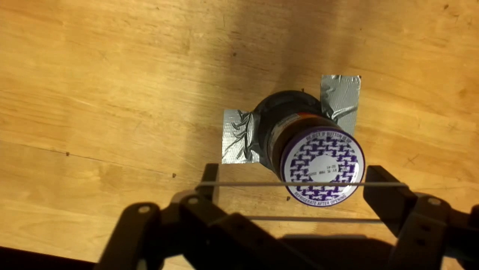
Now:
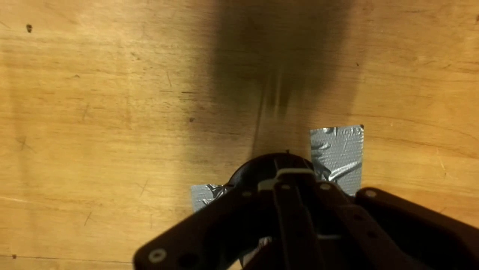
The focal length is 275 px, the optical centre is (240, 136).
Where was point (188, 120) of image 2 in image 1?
[232, 54]
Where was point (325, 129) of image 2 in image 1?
[332, 75]
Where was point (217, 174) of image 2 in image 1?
[246, 102]
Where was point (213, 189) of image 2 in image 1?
[241, 113]
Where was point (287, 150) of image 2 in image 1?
[302, 89]
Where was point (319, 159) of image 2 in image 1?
[325, 99]
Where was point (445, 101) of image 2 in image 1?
[421, 66]
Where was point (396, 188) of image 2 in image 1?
[382, 133]
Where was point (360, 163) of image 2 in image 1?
[356, 107]
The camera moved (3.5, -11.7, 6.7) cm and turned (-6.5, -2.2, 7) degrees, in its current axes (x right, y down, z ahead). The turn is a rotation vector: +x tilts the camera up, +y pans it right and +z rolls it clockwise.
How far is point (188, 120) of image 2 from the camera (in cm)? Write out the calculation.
Same point in image 1: (232, 54)
Lens distortion: small
Without the rotation = (232, 54) rotated by (6.5, 2.2, -7) degrees = (230, 20)
Parallax in y = 20 - 120 = -100 px
Pixels from centre = 20 - 136 = -116 px
Depth = (focal length · move down - pixels from centre · move ahead) / parallax = (275 · (-11.7) - (-116) · 6.7) / (-100) = (-3217.5 - (-777.2)) / (-100) = -2440.3 / (-100) = 24.4 cm
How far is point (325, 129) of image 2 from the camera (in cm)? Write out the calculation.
Same point in image 1: (332, 75)
Lens distortion: small
Without the rotation = (332, 75) rotated by (6.5, 2.2, -7) degrees = (337, 28)
Parallax in y = 28 - 129 = -101 px
Pixels from centre = 28 - 136 = -108 px
Depth = (focal length · move down - pixels from centre · move ahead) / parallax = (275 · (-11.7) - (-108) · 6.7) / (-101) = (-3217.5 - (-723.6)) / (-101) = -2493.9 / (-101) = 24.7 cm
